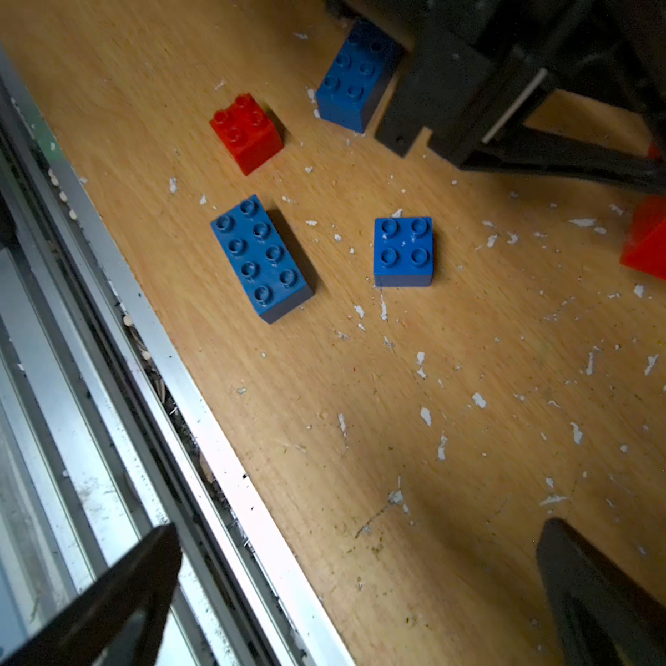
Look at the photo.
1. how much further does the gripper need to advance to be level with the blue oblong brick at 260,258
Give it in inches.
The blue oblong brick at 260,258 is 5.5 in ahead.
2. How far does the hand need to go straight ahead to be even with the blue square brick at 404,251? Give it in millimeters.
134 mm or so.
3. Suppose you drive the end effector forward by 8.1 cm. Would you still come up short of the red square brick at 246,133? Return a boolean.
True
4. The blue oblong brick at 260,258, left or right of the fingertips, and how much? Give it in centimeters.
It's 5.2 cm to the left.
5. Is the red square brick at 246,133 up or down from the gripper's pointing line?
Move up.
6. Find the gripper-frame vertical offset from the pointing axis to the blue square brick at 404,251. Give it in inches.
Move 1.3 in up.
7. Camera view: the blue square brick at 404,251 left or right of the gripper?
It's right for the blue square brick at 404,251.
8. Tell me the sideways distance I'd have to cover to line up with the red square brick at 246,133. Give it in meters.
I'd say 0.066 m to the left.
